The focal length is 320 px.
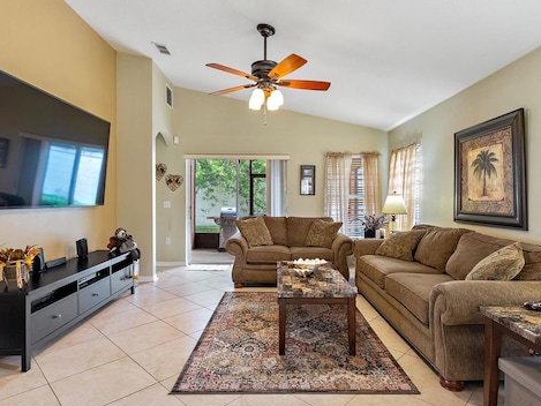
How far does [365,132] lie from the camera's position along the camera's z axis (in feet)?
19.5

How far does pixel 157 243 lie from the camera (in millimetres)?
5873

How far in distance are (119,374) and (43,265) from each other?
55.3 inches

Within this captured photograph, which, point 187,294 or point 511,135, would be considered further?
point 187,294

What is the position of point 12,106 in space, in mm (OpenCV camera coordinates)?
(-2096, -784, 2624)

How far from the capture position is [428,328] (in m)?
2.31

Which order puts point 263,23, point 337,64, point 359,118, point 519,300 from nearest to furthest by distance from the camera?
1. point 519,300
2. point 263,23
3. point 337,64
4. point 359,118

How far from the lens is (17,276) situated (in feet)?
8.21

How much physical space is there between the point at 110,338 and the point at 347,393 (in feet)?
6.91

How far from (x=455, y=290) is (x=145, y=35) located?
421 centimetres

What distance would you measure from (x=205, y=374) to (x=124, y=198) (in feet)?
10.7

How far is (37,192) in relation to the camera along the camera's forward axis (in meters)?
2.99

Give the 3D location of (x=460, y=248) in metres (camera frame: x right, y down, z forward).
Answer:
(1.85, 0.44, 3.10)

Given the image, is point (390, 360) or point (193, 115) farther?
point (193, 115)

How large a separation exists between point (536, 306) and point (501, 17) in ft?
6.49

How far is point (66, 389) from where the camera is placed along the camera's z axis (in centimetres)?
216

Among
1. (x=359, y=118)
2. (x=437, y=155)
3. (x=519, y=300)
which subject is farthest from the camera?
(x=359, y=118)

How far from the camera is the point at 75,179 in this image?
355 cm

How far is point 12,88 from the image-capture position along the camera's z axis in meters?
2.61

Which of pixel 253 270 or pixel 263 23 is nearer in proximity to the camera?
pixel 263 23

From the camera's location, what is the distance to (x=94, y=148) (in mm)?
3810

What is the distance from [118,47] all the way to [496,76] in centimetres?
475

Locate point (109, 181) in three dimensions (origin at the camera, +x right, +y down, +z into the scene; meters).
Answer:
(-2.30, -0.31, 4.61)
